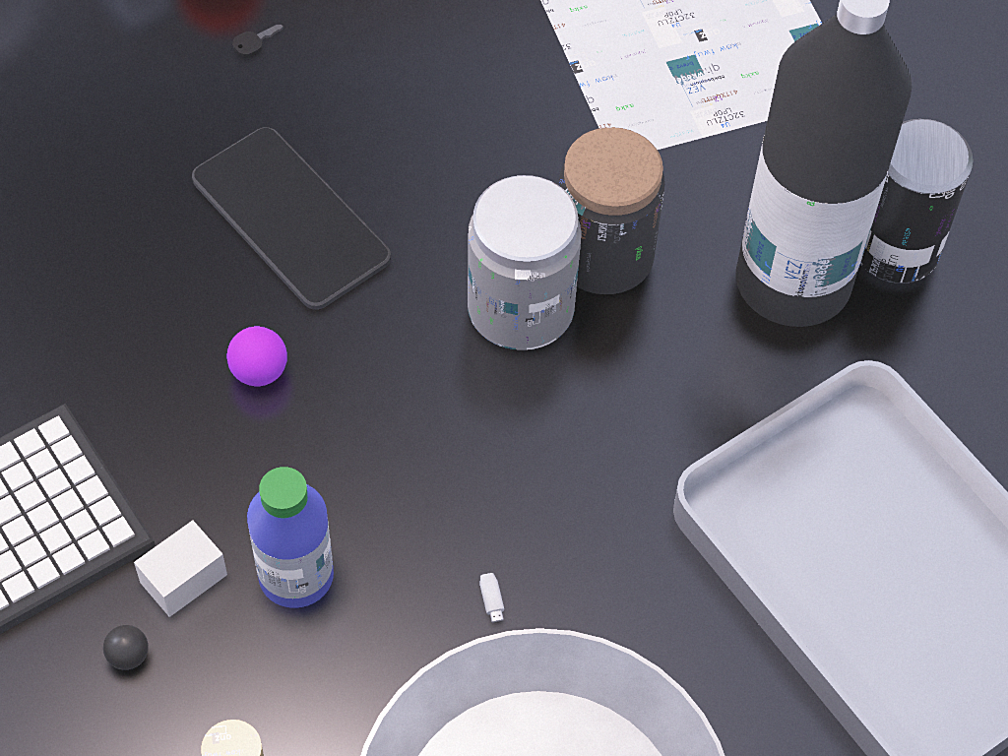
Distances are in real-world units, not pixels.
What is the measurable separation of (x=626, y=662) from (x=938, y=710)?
0.700 ft

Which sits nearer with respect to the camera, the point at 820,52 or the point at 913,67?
the point at 820,52

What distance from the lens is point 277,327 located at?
1514 millimetres

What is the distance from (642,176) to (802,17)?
1.025 feet

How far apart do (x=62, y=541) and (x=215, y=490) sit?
11.1cm

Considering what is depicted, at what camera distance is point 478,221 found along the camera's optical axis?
1422mm

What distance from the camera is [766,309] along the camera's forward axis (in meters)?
1.519

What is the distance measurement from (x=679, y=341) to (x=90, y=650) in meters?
0.477

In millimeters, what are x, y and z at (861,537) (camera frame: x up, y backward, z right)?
(-111, -1432, 249)

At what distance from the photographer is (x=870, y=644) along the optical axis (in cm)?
139.1

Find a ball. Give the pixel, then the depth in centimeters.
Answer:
(257, 356), 145.5 centimeters

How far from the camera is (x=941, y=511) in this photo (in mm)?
1444

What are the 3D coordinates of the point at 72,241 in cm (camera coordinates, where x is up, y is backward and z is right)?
(10.3, -155.0, -32.5)

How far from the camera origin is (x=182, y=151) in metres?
1.596

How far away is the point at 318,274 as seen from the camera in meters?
1.529

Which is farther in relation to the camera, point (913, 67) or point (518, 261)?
point (913, 67)

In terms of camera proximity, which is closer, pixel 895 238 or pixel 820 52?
pixel 820 52

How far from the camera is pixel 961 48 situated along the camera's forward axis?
5.463 feet
